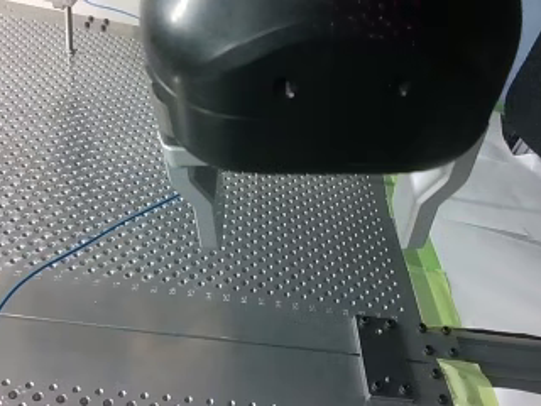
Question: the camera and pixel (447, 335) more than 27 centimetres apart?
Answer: yes

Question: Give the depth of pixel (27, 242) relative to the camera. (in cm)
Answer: Pixel (27, 242) appears at a camera distance of 57.7 centimetres.

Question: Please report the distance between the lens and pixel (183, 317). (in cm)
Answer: The distance from the camera to pixel (183, 317) is 54.4 centimetres.

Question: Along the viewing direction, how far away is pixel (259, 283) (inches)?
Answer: The distance between the lens and pixel (259, 283) is 23.7 inches.

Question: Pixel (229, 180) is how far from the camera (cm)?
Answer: In camera coordinates, pixel (229, 180) has a depth of 74.1 centimetres.

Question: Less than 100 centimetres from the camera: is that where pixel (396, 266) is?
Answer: yes

